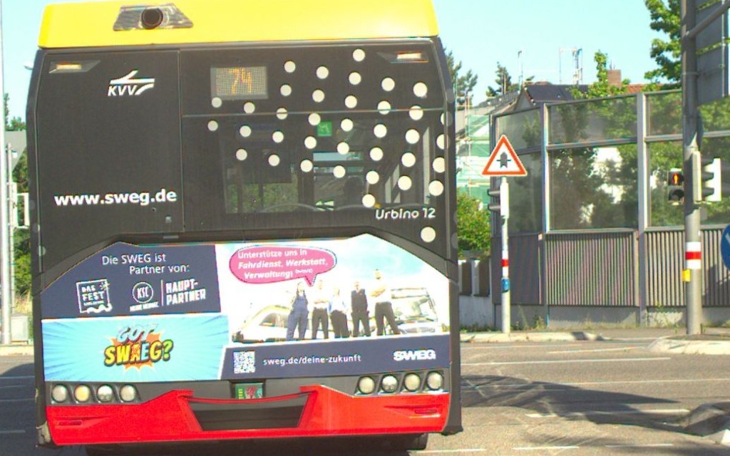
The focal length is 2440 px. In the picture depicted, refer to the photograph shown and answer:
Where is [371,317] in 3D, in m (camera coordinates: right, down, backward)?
(0.04, 0.51, -14.05)

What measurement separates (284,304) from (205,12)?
1735 millimetres

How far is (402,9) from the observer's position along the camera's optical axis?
1415cm

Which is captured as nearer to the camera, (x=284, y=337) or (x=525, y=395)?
(x=284, y=337)

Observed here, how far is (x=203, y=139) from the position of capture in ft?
46.0

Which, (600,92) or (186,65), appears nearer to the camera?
(186,65)

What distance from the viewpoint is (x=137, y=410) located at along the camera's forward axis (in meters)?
14.1

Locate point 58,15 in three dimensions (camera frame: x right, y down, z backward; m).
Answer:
(-1.78, -1.22, -14.14)

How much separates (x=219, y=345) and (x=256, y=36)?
178 cm

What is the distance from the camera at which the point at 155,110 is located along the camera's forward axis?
14.0 meters

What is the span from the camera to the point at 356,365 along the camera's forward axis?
14061 millimetres

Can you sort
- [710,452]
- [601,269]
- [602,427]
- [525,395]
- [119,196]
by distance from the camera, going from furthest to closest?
[601,269], [525,395], [602,427], [710,452], [119,196]

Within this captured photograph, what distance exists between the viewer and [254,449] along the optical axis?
15.1 meters

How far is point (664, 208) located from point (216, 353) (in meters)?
42.6

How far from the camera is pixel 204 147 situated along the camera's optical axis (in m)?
14.1

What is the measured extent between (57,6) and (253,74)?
1.21 meters

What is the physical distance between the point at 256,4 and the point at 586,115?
4515 centimetres

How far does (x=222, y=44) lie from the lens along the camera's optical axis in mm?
14010

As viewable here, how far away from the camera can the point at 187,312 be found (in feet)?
46.0

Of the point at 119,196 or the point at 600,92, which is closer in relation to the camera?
the point at 119,196

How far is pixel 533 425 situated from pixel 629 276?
37.6 metres

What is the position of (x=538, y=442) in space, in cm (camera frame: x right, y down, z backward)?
(130, 160, -1828)

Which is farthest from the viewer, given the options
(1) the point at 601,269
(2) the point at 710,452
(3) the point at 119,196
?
(1) the point at 601,269
